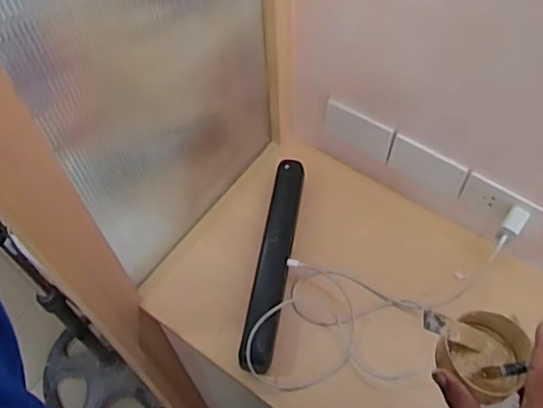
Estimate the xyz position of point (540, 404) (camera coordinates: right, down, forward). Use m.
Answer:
(0.236, 0.175, 0.495)

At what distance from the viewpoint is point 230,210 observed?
3.126 feet

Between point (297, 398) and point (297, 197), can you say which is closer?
point (297, 398)

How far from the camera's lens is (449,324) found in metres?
0.550

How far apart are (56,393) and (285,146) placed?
103.7cm

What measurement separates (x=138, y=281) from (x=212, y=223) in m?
0.151

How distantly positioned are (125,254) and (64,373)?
83.3cm

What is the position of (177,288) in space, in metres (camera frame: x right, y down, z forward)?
(-0.148, 0.133, 0.891)

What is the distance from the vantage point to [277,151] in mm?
1017

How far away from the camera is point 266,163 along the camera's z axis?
39.45 inches

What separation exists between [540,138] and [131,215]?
621 millimetres

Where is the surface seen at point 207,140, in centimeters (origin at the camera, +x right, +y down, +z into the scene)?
(-10.6, -10.5, 93.7)

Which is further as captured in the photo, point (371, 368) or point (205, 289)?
point (205, 289)

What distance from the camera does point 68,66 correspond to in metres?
0.960

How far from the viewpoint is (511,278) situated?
0.836 m

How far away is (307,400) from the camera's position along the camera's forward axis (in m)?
0.781

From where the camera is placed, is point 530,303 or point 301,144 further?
point 301,144

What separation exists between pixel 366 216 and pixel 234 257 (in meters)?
0.233

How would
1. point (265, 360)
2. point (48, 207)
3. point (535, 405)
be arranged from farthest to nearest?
point (265, 360) > point (48, 207) > point (535, 405)

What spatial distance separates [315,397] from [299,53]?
1.658ft

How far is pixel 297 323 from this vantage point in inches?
33.33

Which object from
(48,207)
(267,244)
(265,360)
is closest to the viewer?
(48,207)

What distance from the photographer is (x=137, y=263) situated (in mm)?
910
